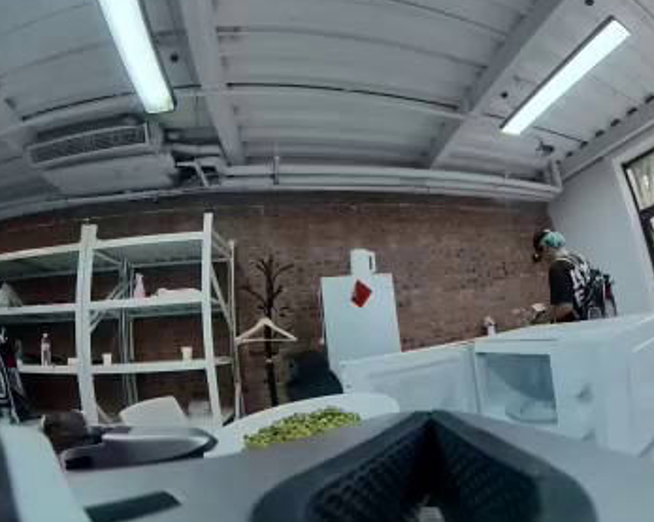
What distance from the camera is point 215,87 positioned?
1.702 meters

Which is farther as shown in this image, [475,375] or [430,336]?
[430,336]

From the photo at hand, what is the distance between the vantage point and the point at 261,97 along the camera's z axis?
6.597 feet

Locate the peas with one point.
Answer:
[300, 426]

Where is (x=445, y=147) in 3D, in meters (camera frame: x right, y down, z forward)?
(0.965, -0.996, 2.197)

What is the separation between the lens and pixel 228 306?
2354 mm

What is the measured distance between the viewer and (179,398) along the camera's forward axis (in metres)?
2.236

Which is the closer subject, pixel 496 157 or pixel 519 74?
pixel 519 74

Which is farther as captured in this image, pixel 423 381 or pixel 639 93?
pixel 639 93

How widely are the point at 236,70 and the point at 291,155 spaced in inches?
41.08

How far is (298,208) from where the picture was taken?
268.3 cm

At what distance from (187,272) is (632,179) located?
171.28 inches

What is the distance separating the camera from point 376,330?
1.796 meters

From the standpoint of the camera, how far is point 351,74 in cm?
176.9

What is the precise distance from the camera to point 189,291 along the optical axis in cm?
197.2

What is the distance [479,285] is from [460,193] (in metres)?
0.996

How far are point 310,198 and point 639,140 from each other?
3235mm

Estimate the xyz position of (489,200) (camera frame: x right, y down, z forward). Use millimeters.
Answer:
(1743, -701, 2739)
